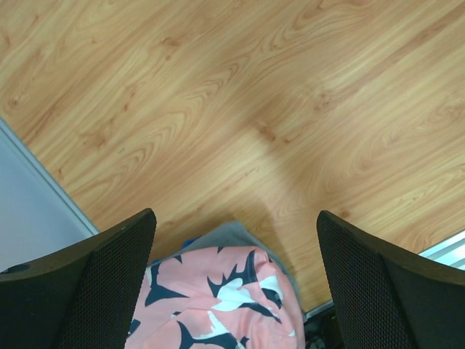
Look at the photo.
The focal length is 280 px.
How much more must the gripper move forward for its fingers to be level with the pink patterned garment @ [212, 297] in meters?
about 0.035 metres
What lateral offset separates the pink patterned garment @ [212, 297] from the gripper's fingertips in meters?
left 0.031 metres
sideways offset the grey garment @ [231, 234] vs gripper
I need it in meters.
left 0.008 metres
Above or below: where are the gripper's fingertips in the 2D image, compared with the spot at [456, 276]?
above
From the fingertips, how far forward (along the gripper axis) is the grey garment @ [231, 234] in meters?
about 0.117 metres
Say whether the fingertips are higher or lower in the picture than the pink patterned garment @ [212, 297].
higher
